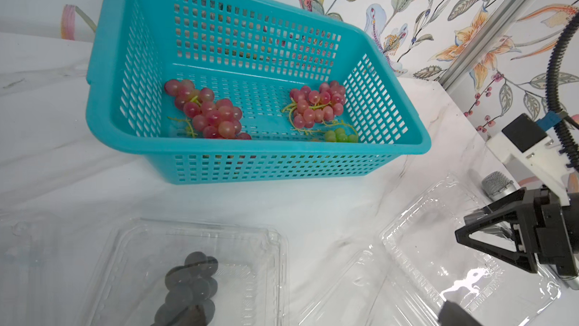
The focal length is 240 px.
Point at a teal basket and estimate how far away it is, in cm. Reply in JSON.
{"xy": [181, 27], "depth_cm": 32.5}
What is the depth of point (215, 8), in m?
0.326
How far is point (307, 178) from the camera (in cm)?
33.9
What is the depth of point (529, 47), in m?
0.582
